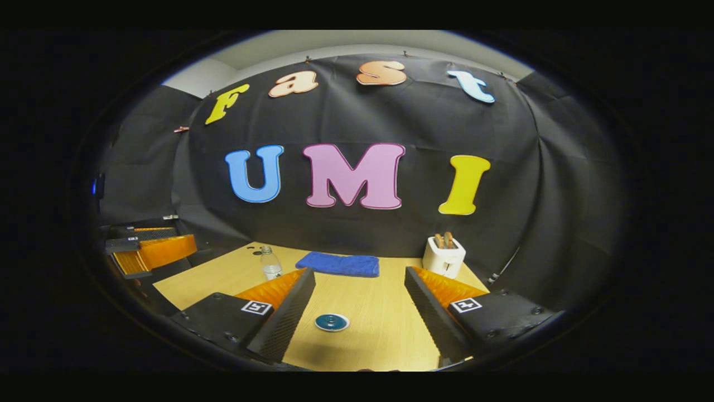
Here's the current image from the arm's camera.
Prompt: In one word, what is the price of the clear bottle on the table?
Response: Unknown

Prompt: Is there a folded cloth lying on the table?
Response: Yes, there is.

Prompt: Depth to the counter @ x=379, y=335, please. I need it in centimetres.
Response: approx. 36.9 centimeters

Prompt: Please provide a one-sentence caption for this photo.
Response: A wide-angle view past two gripper fingers shows a wooden table with several items, set before a black backdrop decorated with colourful letters.

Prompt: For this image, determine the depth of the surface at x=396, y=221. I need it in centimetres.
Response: approx. 74.8 centimeters

